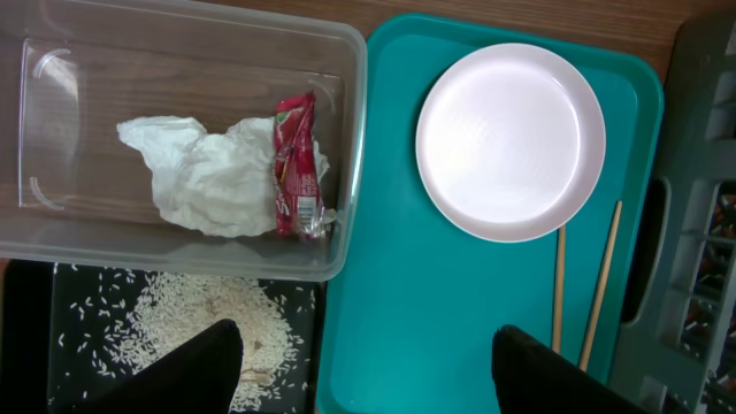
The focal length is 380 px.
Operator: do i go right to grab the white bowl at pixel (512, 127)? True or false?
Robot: True
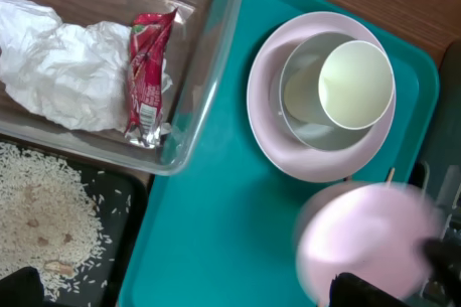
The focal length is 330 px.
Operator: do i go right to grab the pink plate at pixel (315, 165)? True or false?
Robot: True
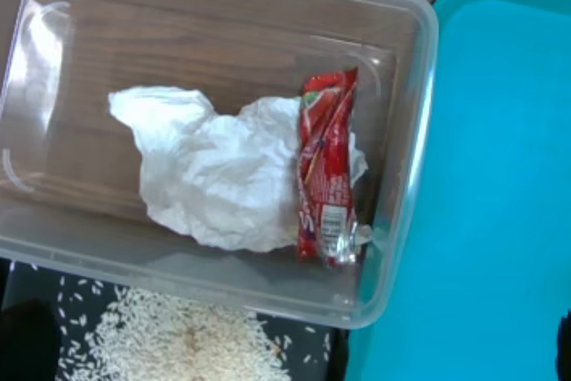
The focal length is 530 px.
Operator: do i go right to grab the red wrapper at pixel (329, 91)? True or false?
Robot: True
